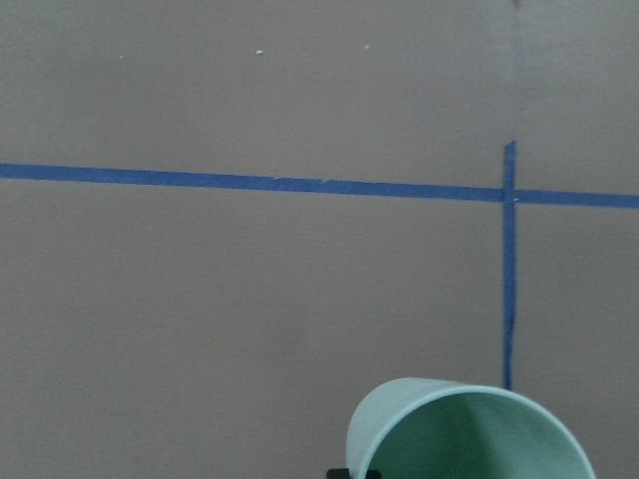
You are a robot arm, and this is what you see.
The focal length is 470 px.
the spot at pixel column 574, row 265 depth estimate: 13.1 inches
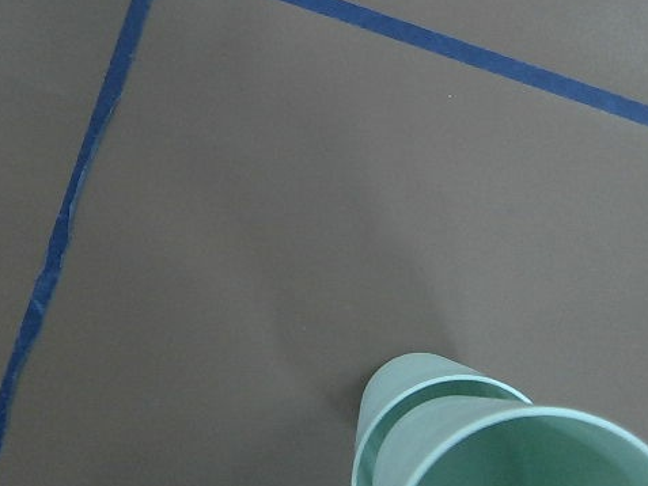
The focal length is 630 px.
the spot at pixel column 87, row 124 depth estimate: 11.7 inches
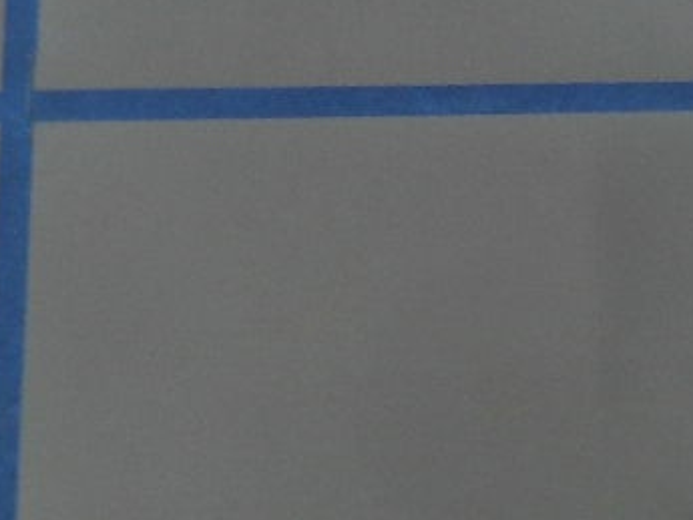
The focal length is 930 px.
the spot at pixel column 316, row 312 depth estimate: 10.7 inches
